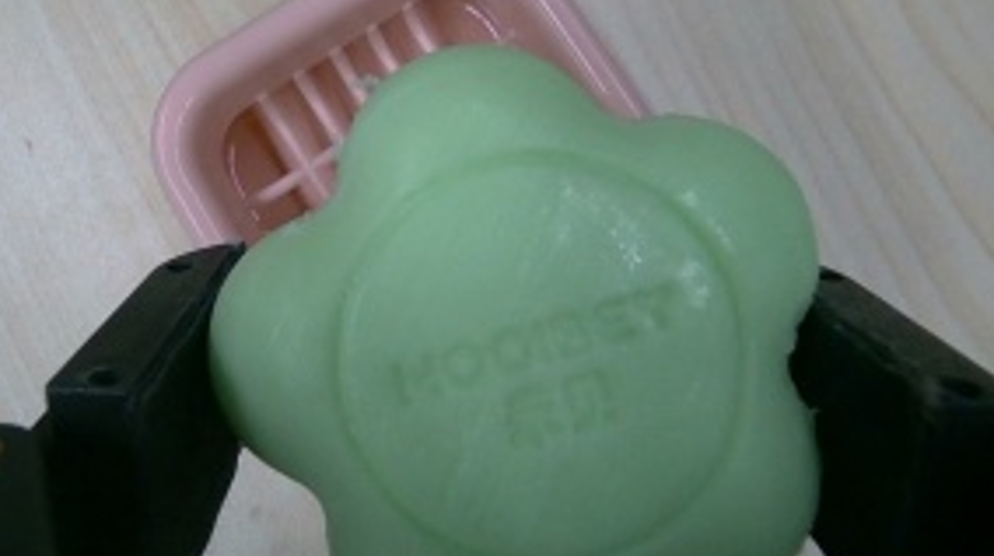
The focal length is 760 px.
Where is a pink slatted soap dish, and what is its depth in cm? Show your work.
Pixel: (253, 117)
Edges: (154, 140), (570, 3)
Size in pixels = √((570 - 154)² + (140 - 3)²) = 438 px
True size ≈ 8.2 cm
Distance from the camera = focal length × true size / size in pixels = 760 × 8.2 / 438 = 14.2 cm
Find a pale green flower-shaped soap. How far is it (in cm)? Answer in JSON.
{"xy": [512, 372], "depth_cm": 6.8}
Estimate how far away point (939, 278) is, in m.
0.173
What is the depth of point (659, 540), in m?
0.069
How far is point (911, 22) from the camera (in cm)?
17.6
